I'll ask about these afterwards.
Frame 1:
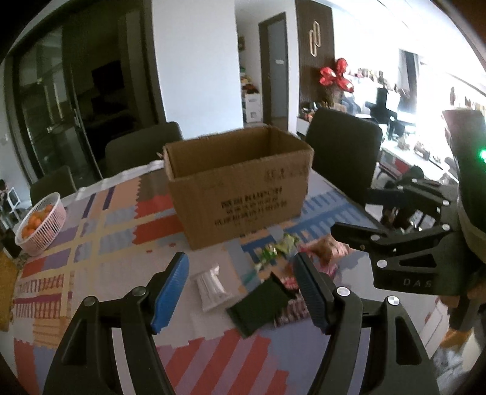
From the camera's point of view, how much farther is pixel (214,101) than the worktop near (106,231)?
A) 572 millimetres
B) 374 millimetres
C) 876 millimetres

C) 876 millimetres

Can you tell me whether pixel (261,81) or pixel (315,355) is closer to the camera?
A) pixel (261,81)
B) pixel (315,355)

B) pixel (315,355)

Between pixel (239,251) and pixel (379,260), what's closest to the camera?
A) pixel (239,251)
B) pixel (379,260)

B) pixel (379,260)

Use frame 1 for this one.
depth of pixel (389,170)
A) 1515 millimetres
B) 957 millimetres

A) 1515 millimetres

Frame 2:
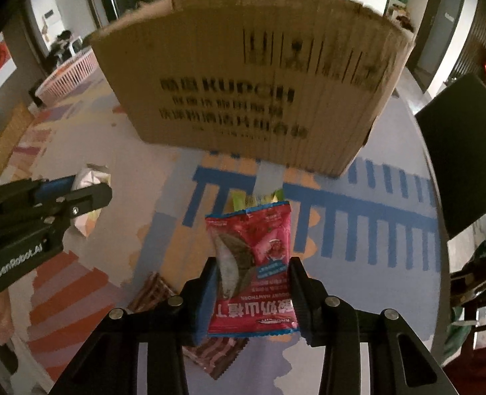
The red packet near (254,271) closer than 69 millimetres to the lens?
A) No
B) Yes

A) No

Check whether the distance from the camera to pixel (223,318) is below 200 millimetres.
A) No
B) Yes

B) Yes

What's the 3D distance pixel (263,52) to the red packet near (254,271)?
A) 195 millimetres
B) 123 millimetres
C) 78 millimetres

B) 123 millimetres

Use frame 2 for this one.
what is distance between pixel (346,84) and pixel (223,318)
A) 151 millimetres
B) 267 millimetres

A) 151 millimetres

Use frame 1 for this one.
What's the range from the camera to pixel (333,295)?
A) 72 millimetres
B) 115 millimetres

A) 72 millimetres

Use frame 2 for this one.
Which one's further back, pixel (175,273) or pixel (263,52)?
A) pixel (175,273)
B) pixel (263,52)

A) pixel (175,273)

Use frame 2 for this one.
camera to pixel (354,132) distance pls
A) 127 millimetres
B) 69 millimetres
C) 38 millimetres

A) 127 millimetres

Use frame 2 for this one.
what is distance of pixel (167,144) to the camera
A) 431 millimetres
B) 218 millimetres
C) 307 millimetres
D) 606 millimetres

B) 218 millimetres

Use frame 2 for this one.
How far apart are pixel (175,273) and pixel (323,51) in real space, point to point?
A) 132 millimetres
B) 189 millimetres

B) 189 millimetres

